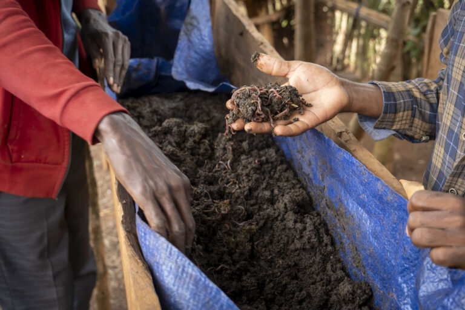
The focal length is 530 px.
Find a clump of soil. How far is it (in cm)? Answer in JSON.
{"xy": [264, 104], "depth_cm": 78.7}
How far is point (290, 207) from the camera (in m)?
0.801
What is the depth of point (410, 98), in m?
0.801
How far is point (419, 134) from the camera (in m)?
0.817
